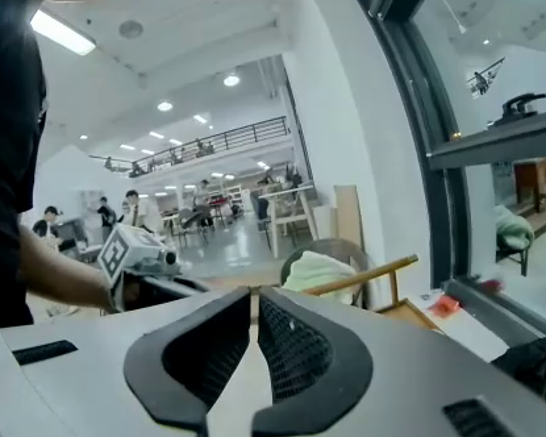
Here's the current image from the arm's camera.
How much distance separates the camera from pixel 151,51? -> 152.1 cm or so.
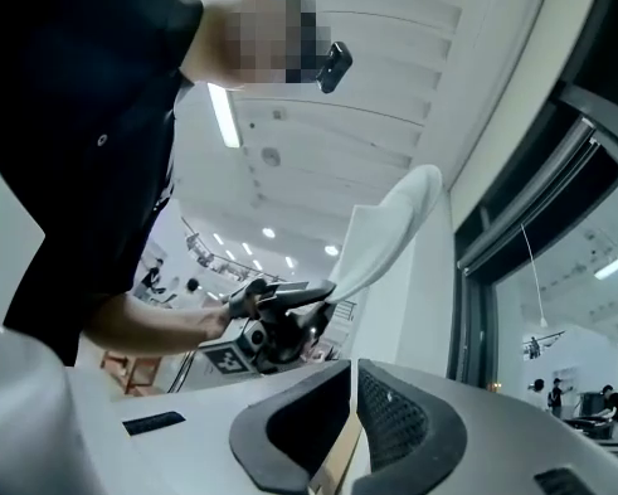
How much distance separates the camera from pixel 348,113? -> 142.1 cm or so.
